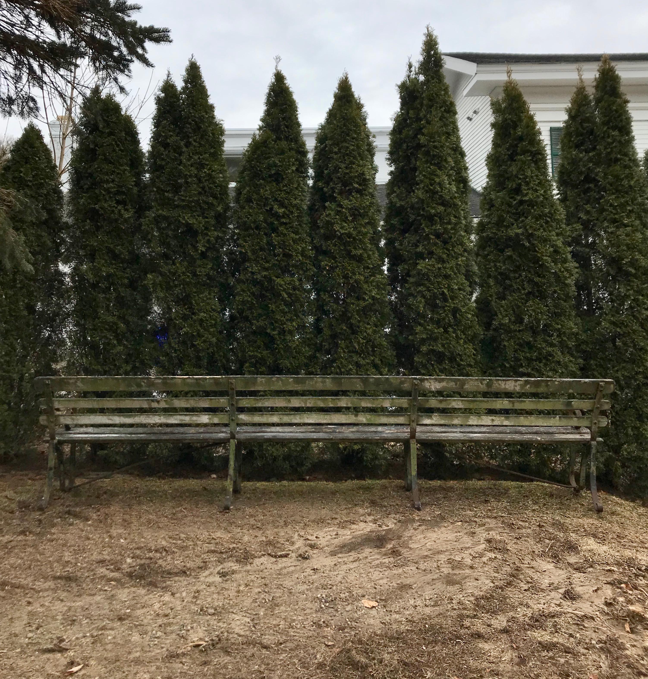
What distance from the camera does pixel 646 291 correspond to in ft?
18.0

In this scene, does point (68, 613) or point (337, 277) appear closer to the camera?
point (68, 613)

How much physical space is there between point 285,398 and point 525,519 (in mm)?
1994

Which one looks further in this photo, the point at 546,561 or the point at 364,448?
the point at 364,448

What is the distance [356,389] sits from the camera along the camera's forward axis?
13.9 feet

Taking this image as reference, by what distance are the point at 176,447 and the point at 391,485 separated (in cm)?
207

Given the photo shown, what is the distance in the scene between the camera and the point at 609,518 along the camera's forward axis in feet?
13.6

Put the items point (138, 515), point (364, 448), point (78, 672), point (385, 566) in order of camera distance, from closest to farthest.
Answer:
point (78, 672) < point (385, 566) < point (138, 515) < point (364, 448)

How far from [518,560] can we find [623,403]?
2859mm

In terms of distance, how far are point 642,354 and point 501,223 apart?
73.9 inches

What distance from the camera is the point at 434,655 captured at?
238 cm

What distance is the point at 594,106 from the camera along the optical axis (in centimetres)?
591

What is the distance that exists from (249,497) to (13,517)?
172cm

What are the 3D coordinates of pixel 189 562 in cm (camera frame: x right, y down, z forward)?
(-81, 133, 330)

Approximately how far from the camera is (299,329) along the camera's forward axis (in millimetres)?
5508

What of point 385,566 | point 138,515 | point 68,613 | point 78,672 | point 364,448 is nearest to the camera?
point 78,672

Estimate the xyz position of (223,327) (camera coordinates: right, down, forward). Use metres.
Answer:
(-1.01, -0.12, 5.55)

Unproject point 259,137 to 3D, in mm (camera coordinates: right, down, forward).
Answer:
(-654, -2034, 5574)

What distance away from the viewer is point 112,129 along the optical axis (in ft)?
17.7

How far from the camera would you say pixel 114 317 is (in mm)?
5340

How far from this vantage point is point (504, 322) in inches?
217

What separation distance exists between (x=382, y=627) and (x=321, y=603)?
1.23ft

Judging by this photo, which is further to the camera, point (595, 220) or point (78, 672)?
point (595, 220)
